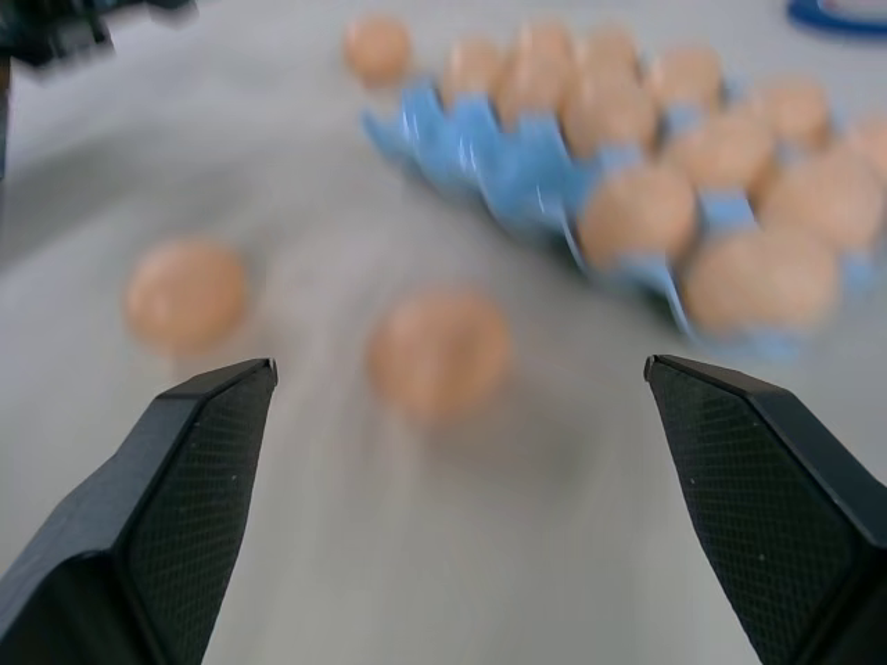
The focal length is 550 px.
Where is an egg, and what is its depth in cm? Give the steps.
Position in the image: (438, 352)
Edge pixels: (374, 388), (506, 322)
Apparent size = sqrt((506 - 374)^2 + (388 - 322)^2) = 148 px
Physical size ≈ 4.9 cm
Depth = focal length * physical size / apparent size = 550 * 4.9 / 148 = 18.2 cm
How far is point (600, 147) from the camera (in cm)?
23.0
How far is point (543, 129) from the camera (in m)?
0.248
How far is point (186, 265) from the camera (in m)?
0.206
